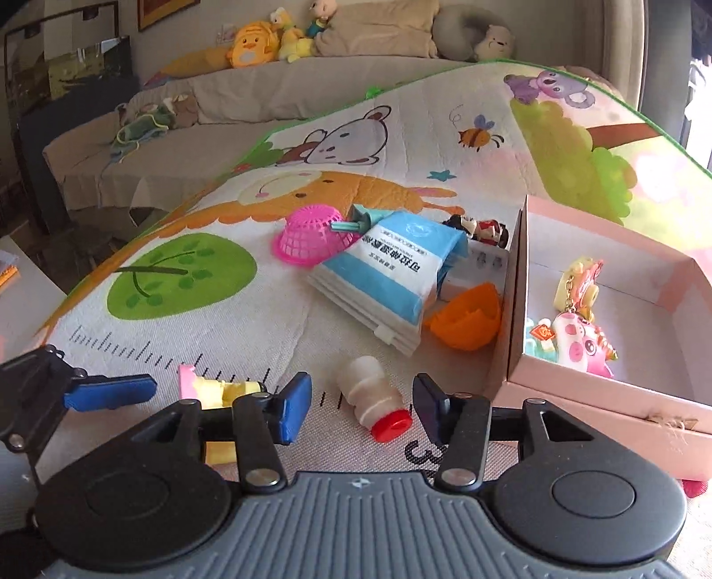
Q: Point to a red cap, then give the depth in inches.
A: (x=391, y=426), 6.1 in
Q: Point to an orange half shell, then give the depth in inches.
A: (x=467, y=320), 7.4 in
